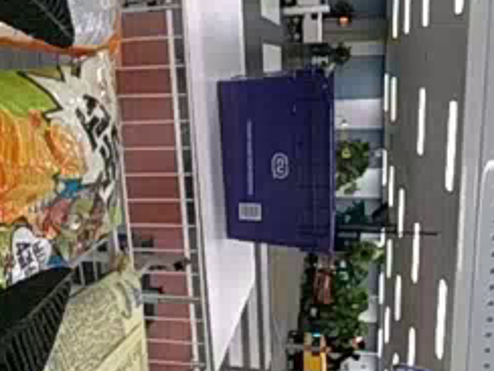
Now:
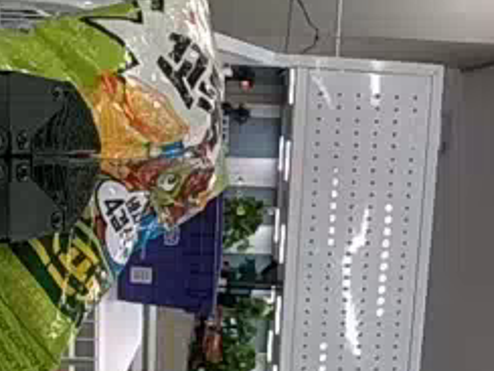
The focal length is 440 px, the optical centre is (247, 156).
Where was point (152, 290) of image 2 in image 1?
[263, 228]
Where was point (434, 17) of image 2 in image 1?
out of view
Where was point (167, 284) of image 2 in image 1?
[278, 221]
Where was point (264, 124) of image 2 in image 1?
[367, 63]
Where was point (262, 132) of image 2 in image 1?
[365, 71]
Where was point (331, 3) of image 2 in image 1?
out of view
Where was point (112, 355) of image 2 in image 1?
[226, 295]
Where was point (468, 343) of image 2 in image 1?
out of view
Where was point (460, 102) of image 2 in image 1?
out of view
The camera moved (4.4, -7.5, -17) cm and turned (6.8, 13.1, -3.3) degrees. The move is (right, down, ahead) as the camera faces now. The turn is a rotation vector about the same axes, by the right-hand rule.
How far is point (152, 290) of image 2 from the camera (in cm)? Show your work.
Match in image 1: (263, 228)
Lens distortion: small
Without the rotation = (263, 228) rotated by (-6.8, -13.1, 3.3) degrees = (154, 283)
Disparity in y = 283 - 290 = -7 px, too small to triangulate
Estimated depth ≈ 144.7 cm
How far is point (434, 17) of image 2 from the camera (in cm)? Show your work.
Match in image 1: out of view, so can't triangulate
Estimated depth ≈ 214.5 cm
